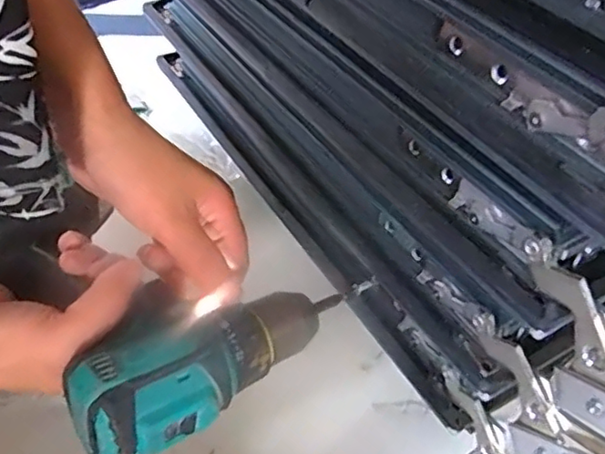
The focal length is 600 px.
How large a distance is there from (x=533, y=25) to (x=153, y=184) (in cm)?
20.0

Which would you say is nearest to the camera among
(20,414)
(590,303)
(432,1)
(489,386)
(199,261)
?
(590,303)

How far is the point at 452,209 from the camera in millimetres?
292

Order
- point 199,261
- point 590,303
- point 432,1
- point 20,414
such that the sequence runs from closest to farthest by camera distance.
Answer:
point 590,303
point 432,1
point 199,261
point 20,414

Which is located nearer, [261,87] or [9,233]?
[9,233]

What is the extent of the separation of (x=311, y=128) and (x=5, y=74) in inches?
8.13

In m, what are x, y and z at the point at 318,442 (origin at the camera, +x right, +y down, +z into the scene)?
(0.011, 0.146, 0.409)

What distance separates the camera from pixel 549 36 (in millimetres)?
211

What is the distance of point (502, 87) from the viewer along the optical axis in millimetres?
232

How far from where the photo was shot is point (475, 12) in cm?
23.6

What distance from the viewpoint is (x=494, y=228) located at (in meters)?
0.265

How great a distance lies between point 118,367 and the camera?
0.281m

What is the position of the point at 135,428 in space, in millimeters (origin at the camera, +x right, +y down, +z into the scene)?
(-77, 93, 277)

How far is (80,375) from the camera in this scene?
0.911 feet

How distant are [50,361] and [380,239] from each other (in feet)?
0.635

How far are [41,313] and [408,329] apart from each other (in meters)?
0.217

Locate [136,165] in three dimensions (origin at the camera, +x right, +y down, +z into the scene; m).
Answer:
(-0.088, -0.033, 0.320)

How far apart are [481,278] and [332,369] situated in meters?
0.211

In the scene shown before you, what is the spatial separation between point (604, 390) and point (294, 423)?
0.235m

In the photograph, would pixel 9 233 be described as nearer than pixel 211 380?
No

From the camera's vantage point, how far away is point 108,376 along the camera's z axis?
0.909ft

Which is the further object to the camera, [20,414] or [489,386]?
[20,414]

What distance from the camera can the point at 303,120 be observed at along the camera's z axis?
40.8 cm
